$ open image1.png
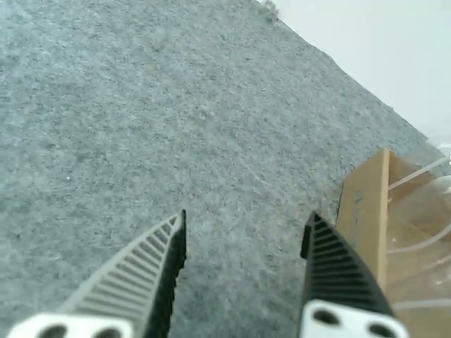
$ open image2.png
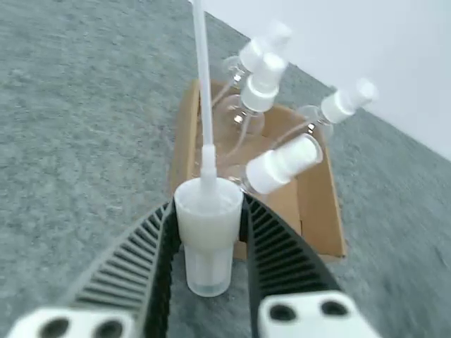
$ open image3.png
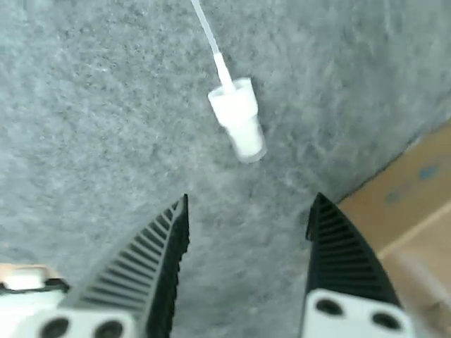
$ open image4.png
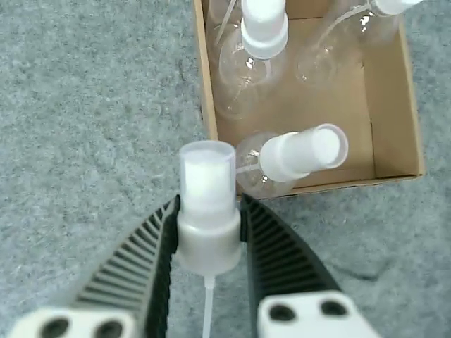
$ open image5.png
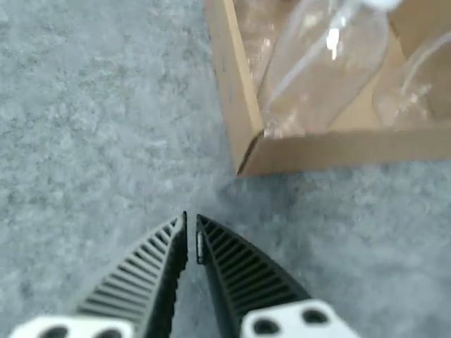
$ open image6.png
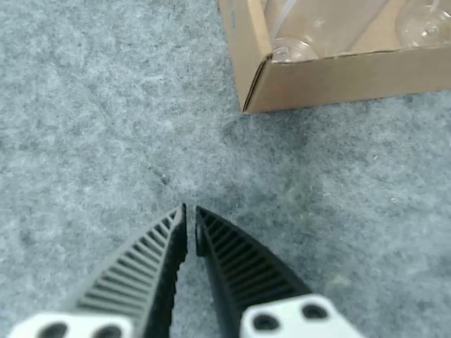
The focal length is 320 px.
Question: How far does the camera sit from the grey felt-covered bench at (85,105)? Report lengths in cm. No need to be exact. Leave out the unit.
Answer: 16

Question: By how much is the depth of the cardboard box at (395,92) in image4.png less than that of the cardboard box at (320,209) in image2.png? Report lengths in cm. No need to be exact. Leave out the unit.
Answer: 7

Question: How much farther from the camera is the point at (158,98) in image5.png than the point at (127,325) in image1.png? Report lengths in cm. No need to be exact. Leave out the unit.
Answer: 9

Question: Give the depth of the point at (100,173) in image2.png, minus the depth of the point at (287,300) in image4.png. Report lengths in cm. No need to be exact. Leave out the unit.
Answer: 17

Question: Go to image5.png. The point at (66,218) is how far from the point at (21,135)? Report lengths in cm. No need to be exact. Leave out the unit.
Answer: 4

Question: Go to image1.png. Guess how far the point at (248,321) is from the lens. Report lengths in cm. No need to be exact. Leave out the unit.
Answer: 19

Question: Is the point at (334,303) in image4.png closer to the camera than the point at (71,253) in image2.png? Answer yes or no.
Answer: yes

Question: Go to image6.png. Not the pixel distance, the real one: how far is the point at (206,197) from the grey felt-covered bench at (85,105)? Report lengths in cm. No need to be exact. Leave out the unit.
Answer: 8

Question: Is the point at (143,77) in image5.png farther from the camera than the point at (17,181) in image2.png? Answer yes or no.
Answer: no

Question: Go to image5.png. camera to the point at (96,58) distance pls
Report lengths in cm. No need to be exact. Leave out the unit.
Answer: 16

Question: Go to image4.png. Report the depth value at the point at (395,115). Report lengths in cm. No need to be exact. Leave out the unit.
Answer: 24

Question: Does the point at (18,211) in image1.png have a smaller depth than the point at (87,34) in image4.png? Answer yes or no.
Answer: yes

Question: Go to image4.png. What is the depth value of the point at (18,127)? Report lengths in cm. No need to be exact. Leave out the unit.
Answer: 23

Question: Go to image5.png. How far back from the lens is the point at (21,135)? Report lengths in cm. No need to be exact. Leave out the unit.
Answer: 15

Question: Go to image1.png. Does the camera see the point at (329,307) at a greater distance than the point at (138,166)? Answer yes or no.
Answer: no

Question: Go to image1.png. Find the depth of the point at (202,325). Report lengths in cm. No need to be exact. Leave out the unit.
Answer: 17

